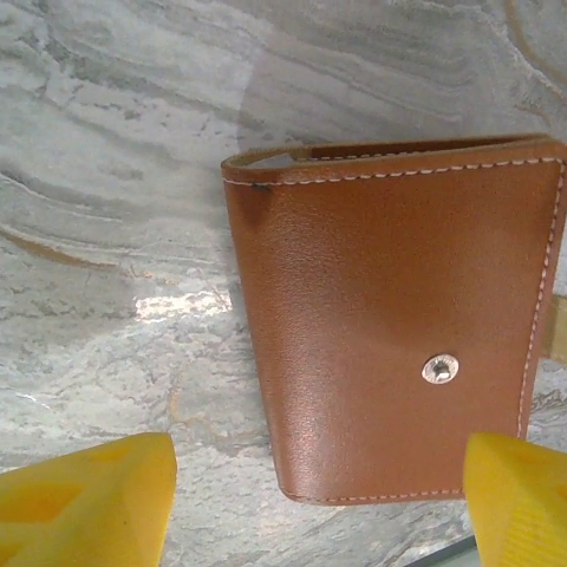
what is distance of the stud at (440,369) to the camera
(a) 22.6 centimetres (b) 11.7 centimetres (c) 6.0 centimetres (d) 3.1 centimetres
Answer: b
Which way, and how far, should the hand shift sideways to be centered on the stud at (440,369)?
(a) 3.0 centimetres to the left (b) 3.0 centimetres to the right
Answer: b
